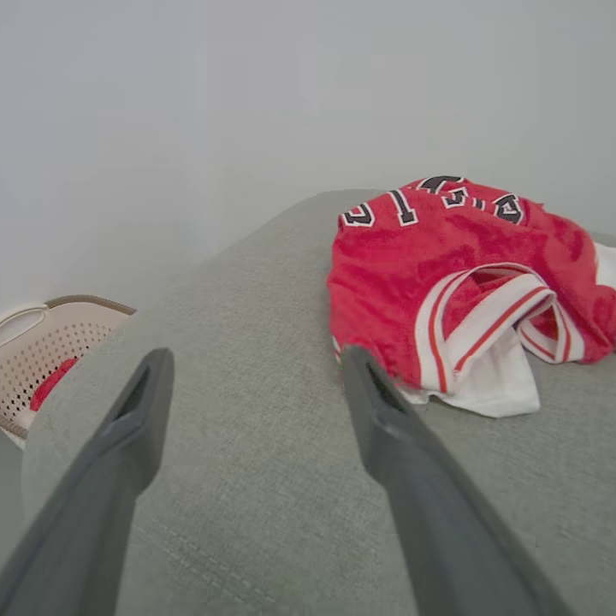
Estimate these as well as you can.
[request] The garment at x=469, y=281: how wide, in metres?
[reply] 0.180 metres wide.
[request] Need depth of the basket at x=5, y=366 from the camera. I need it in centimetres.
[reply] 68.1 centimetres, roughly.
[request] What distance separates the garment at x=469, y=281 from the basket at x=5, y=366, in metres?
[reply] ~0.696 metres
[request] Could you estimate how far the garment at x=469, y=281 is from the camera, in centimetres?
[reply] It's roughly 26.6 centimetres from the lens.
